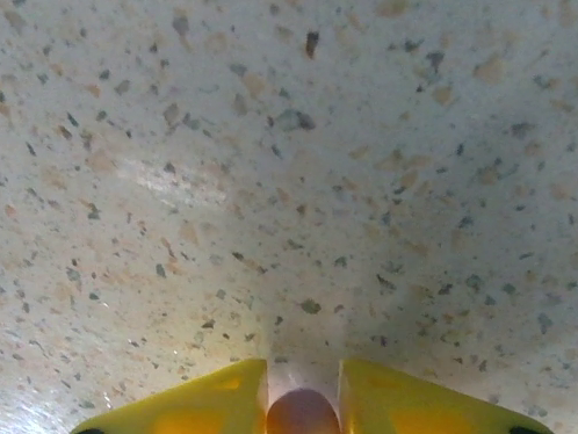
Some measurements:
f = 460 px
Prompt: From pixel x=24, y=426, how far is pixel x=318, y=355, in cm?
Response: Best guess: 9.2 centimetres.

Prompt: Verify: pixel x=24, y=426 has smaller depth from the camera than pixel x=222, y=239.
Response: Nope.

Prompt: Of the two, pixel x=318, y=355 and pixel x=232, y=64, which is closest to the camera?
Response: Pixel x=232, y=64 is nearer.

Prompt: quick q: pixel x=73, y=9 under 4 centimetres from the cam?
Response: Nope.

Prompt: Camera-to-pixel x=348, y=89 range, in cm?
Response: Close to 6.8 centimetres.

